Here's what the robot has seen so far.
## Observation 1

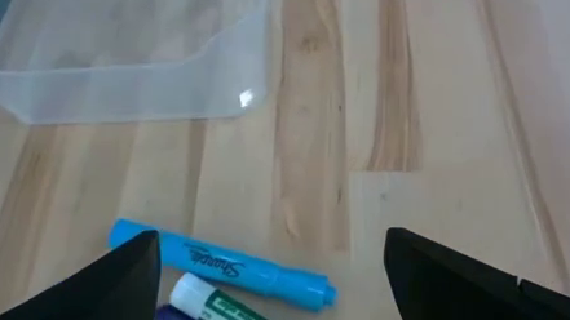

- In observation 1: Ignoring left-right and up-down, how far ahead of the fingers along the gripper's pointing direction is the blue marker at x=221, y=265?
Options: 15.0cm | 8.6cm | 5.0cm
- 8.6cm
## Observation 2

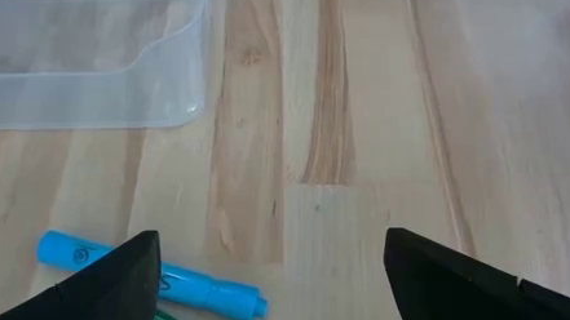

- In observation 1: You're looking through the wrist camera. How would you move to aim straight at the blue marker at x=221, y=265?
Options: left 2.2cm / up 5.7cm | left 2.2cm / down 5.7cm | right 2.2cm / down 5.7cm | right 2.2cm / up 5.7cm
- left 2.2cm / down 5.7cm
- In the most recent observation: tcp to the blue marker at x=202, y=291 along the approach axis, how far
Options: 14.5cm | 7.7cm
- 7.7cm
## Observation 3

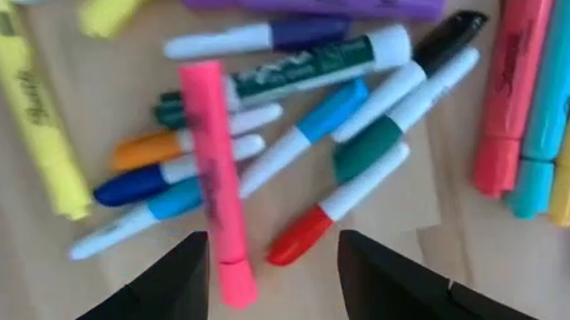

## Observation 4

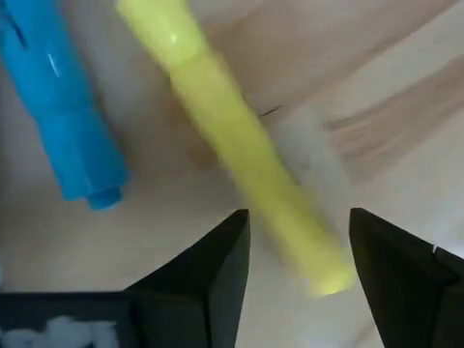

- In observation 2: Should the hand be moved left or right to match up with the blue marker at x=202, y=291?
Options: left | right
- left
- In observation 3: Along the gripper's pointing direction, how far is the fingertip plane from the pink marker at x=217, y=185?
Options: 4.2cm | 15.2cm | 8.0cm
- 8.0cm
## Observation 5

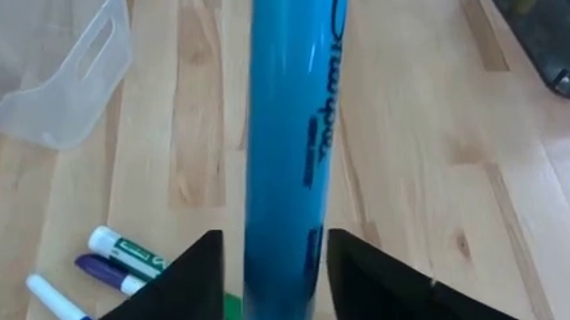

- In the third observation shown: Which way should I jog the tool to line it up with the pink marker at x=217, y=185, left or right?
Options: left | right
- left
